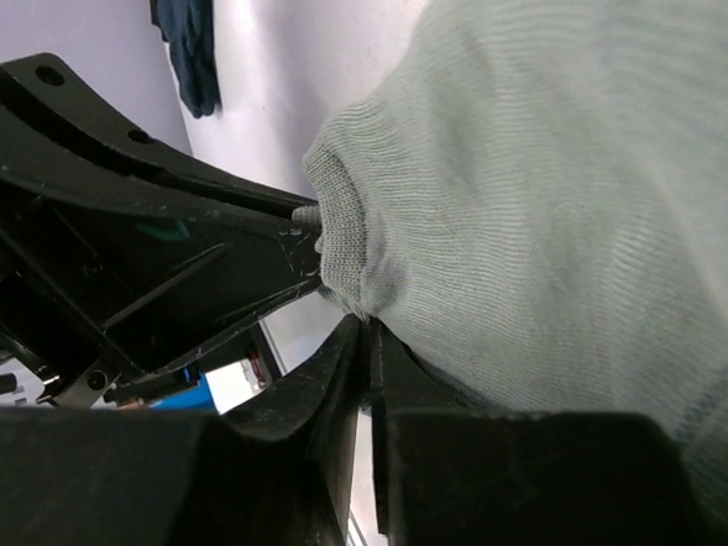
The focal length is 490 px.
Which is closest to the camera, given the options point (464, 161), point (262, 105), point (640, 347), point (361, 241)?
point (640, 347)

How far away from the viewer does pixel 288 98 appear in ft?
0.574

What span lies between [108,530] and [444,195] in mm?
72

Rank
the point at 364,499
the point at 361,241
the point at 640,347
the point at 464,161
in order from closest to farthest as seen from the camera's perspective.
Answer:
the point at 640,347 < the point at 464,161 < the point at 361,241 < the point at 364,499

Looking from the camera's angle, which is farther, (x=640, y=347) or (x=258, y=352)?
(x=258, y=352)

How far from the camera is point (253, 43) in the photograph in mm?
196

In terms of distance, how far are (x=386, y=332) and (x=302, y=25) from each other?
0.092 meters

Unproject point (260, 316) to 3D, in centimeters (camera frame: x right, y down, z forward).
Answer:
(-3.2, 1.3, 15.0)

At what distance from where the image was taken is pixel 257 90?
21.3 centimetres

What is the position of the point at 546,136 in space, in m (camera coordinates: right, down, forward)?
(0.025, -0.019, 0.066)

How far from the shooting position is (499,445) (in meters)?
0.032

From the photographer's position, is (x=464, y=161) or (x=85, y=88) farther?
(x=85, y=88)

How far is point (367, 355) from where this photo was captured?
126 mm

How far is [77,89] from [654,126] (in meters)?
0.168

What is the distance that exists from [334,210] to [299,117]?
0.207 feet

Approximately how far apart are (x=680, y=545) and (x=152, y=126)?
0.710 metres

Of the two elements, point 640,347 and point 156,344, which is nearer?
point 640,347

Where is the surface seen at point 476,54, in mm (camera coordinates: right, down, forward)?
(17, -32, 71)

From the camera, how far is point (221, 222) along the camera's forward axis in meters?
0.136

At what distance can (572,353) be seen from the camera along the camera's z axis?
72 mm

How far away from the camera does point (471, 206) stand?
8.4cm

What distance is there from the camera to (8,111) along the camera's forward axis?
138 millimetres
